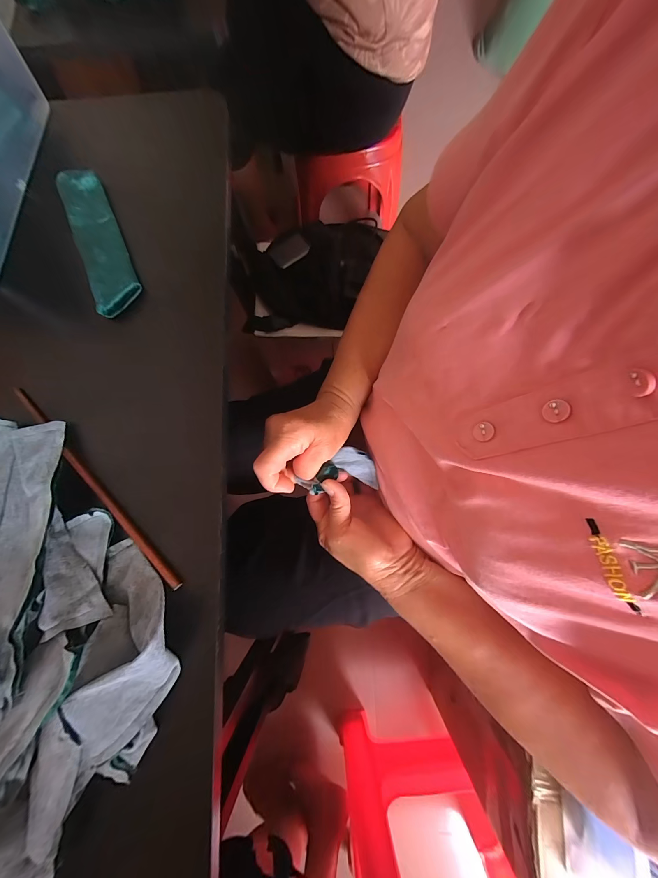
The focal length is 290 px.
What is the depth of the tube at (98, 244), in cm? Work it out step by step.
Edges: (75, 170), (122, 314)
Physical span: about 15.3 cm
Span in the image = sqrt((122 - 75)^2 + (314 - 170)^2) = 151 px
Distance = focal length * physical span / span in the image = 290 * 15.3 / 151 = 29.4 cm
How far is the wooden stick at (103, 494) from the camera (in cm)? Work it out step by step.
Edges: (16, 389), (178, 588)
Physical span: about 22.4 cm
Span in the image = sqrt((178 - 16)^2 + (588 - 389)^2) = 257 px
Distance = focal length * physical span / span in the image = 290 * 22.4 / 257 = 25.3 cm
